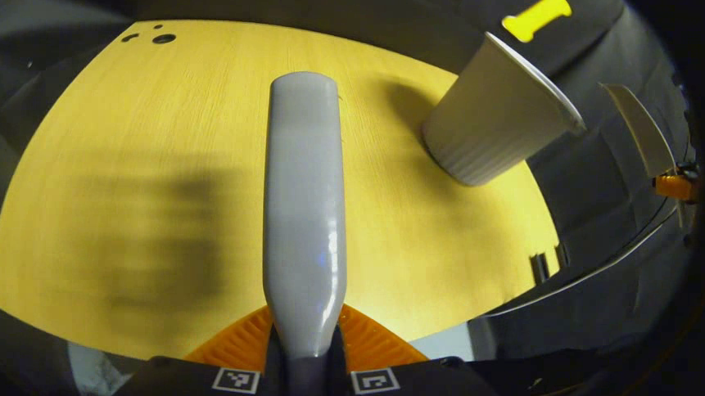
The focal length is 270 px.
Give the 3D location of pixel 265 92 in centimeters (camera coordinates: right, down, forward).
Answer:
(-13.4, -19.4, 37.0)

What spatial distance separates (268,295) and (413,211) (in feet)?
1.02

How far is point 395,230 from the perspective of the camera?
353 mm

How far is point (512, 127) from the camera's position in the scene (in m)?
0.32

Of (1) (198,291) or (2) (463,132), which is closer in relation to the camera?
(1) (198,291)

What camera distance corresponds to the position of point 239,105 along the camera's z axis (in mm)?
339

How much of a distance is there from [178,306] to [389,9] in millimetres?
719

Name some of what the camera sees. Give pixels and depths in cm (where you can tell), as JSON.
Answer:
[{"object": "dustpan", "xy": [635, 128]}, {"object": "tabletop", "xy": [177, 157], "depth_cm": 26.5}, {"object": "garbage bin", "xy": [496, 119], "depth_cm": 33.4}]

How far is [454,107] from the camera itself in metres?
0.39

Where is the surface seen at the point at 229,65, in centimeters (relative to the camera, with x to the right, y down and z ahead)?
(-20.7, -26.9, 36.9)

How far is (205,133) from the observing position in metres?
0.30

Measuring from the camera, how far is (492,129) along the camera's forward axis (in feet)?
1.15

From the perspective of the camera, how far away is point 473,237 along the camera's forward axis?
0.41m

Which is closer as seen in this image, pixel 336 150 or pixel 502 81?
pixel 336 150

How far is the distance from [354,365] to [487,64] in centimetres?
42.6

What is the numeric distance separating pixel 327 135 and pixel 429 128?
15.37 inches

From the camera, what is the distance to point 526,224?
52.1cm

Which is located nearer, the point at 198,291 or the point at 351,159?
the point at 198,291
